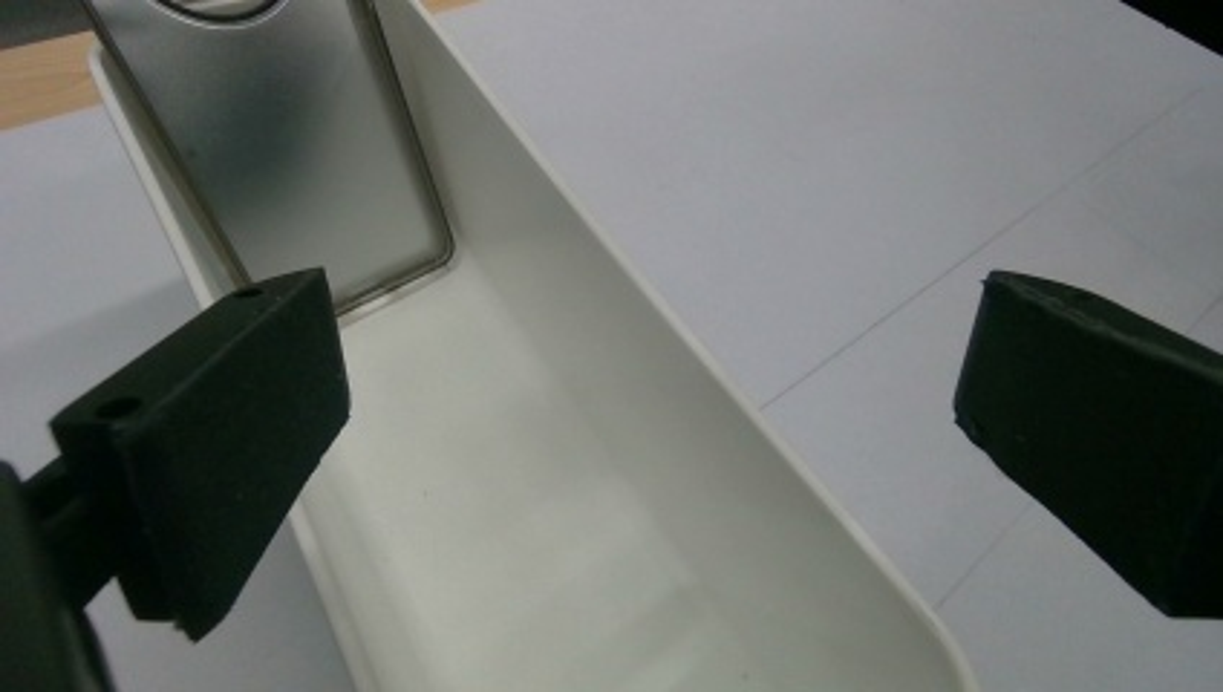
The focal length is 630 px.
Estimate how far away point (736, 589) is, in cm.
18.6
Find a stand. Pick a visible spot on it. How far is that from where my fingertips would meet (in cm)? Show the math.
Where the fingertips would meet: at (639, 319), depth ≈ 10.8 cm
Stand: at (287, 131), depth ≈ 21.4 cm
Forward = object depth − fingertip depth = 21.4 − 10.8 = 10.6 cm
Right of the fingertips ≈ -11.7 cm
Down from the fingertips ≈ -7.0 cm
Total distance = √(forward² + right² + down²) = √(10.6² + (-11.7)² + (-7.0)²) = 17.3 cm
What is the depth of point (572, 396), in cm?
23.6
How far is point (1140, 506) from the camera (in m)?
0.067
